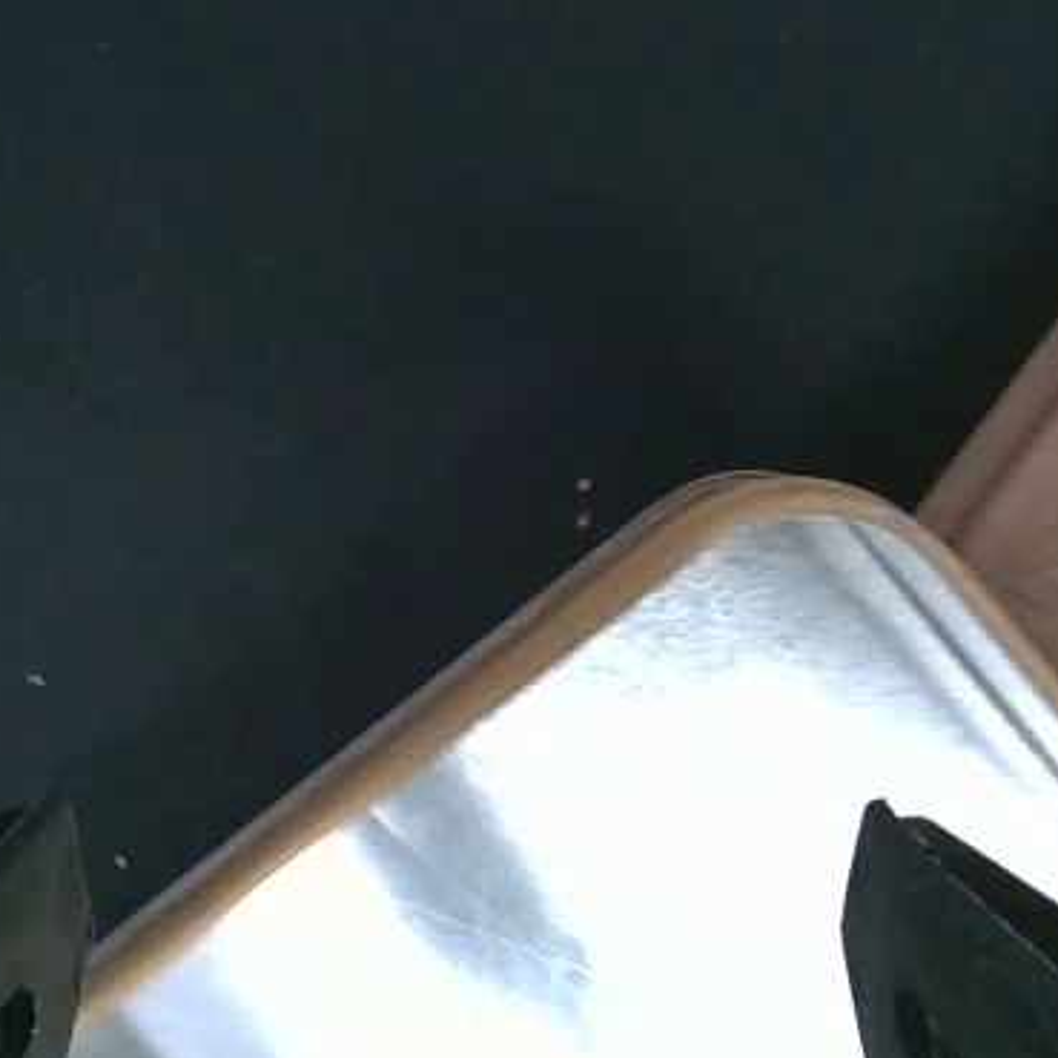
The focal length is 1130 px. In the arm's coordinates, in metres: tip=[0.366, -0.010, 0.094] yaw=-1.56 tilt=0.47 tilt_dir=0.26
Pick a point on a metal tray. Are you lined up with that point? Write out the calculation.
Metal tray: pixel (537, 924)
Going straight down, the gripper lands at: (538, 699)
Offset right in the image ~ 0.000 m
Offset up in the image ~ -0.036 m
Image right, in the arm's axes = (cos(yaw), sin(yaw)) = (cos(-1.56), sin(-1.56)) = (0.011, -1.000)
Image up, in the arm's axes = (-sin(yaw), cos(yaw)) = (1.000, 0.011)
Move = offset right * image right + offset up * image up = 0.000 * (0.011, -1.000) + (-0.036) * (1.000, 0.011) = (-0.036, 0.000) m
New position = tip + move = (0.366, -0.010) + (-0.036, 0.000) = (0.330, -0.010) m
Distance to move = sqrt((-0.036)**2 + 0.000**2) = 0.036 m
Lined up (within 0.02 m)? 0.036 >= 0.02, so no
